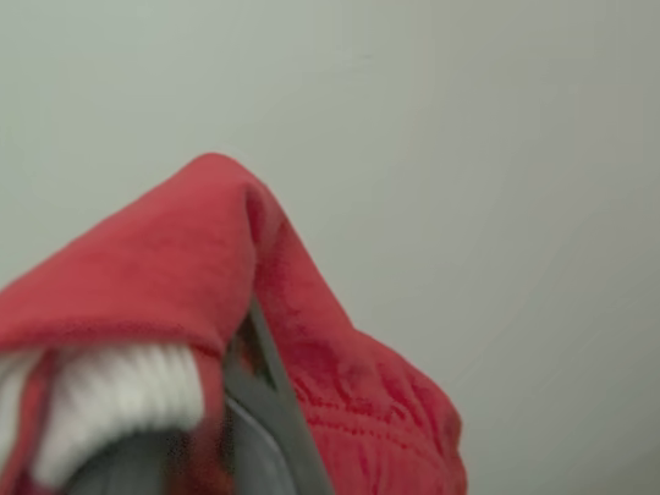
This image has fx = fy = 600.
Find the distance between the spot at pixel column 170, row 117 and the camera. Answer in centimeters. Just the number. Answer: 72.6
Determine whether the spot at pixel column 355, row 231 is located at a distance greater than 50 centimeters from the camera. Answer yes or no. Answer: Yes.
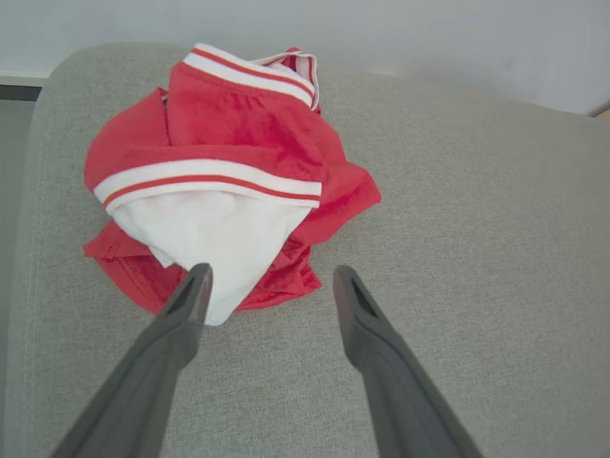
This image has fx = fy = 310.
Find the distance between the spot at pixel column 241, row 378 and the camera. Answer in centimeters. Just the number. Answer: 19.4
Determine whether the spot at pixel column 237, row 372 is located at a distance greater than 16 centimeters from the camera. Answer yes or no. Answer: Yes.
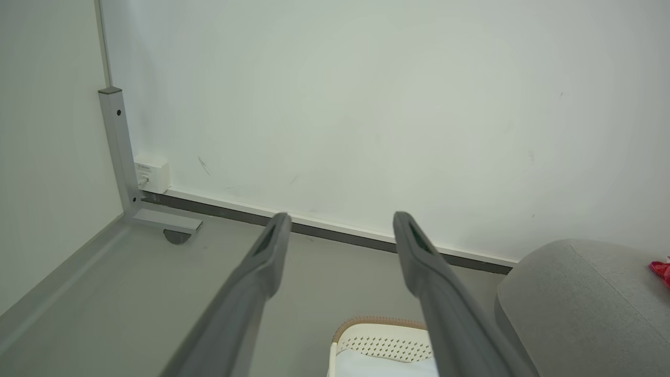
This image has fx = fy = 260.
Find the distance between the spot at pixel column 416, row 234 and the camera. Answer in centimeters. Just the number. Answer: 9.1
Determine whether the spot at pixel column 312, row 201 is located at a distance greater than 100 centimeters from the camera. Answer yes or no. Answer: No.
